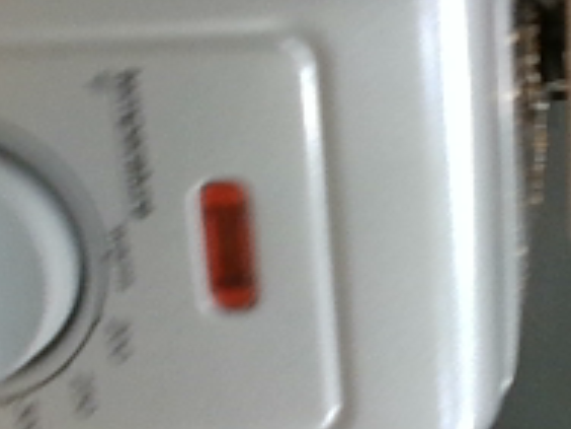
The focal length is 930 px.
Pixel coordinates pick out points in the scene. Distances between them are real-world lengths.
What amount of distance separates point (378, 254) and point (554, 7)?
0.064m

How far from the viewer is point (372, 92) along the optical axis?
0.409 feet

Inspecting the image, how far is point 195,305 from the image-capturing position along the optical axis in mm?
132

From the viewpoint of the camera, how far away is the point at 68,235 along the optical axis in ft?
0.419

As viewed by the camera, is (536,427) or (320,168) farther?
(536,427)

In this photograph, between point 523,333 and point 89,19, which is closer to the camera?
point 89,19

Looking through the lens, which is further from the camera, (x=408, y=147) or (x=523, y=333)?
(x=523, y=333)

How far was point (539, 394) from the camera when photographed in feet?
1.537

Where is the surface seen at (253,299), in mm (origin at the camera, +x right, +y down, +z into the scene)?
(-4, 12, 132)

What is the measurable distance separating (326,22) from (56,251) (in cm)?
4.7

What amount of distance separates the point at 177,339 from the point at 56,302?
1.7 cm

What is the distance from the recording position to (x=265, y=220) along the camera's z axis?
129 millimetres

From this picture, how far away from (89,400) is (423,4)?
0.073 m

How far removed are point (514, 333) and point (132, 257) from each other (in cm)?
6.5

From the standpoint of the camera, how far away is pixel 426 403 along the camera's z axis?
0.135m

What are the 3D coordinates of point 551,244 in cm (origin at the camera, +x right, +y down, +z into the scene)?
(12.9, 1.5, 44.4)

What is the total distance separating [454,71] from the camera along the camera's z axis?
0.411 ft

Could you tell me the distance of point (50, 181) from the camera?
0.127 meters

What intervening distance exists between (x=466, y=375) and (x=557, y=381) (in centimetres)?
35.1

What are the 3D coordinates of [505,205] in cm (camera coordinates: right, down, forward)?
(3.5, -0.1, 14.4)

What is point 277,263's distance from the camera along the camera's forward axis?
0.130 meters
